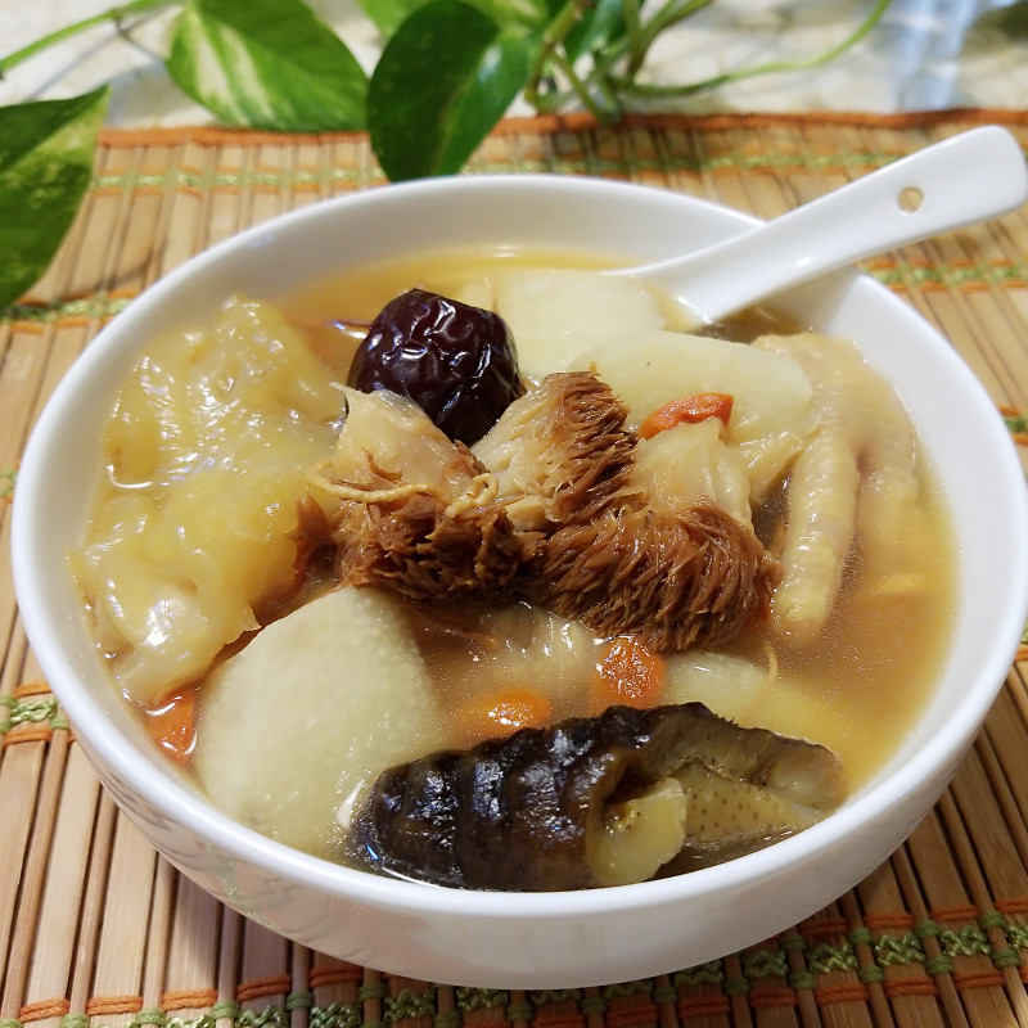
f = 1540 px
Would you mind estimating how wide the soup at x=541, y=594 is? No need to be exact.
13 cm.

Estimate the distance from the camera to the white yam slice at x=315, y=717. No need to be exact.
22 cm.

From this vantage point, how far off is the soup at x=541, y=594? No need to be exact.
24 cm.

